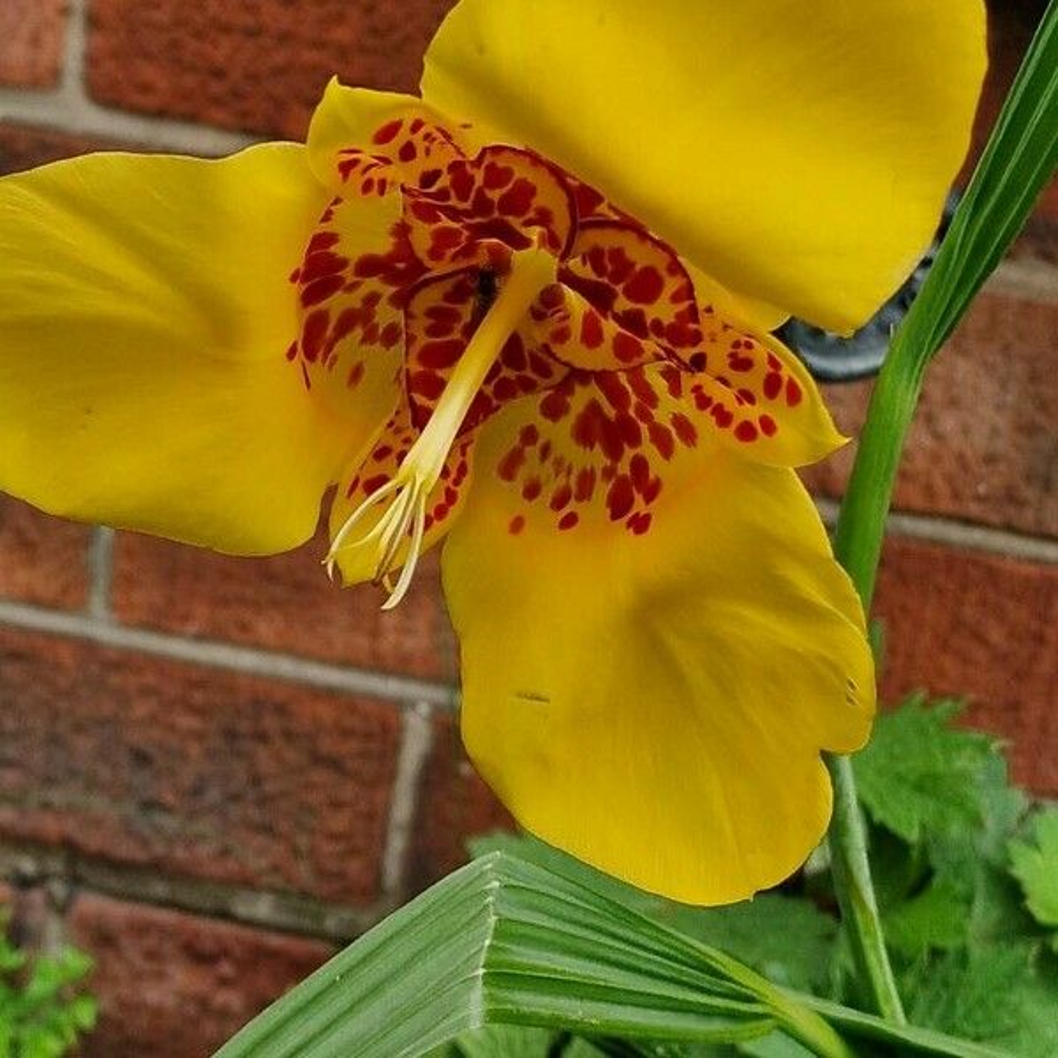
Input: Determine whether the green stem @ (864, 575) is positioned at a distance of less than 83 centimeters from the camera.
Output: Yes
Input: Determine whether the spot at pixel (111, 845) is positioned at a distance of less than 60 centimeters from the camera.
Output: No
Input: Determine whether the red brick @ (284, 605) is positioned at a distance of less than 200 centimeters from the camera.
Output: Yes
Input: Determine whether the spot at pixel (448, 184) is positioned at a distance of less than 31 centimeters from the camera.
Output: No
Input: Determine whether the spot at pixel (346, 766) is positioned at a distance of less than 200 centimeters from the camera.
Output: Yes
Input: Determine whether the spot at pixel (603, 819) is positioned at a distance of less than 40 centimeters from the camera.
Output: No
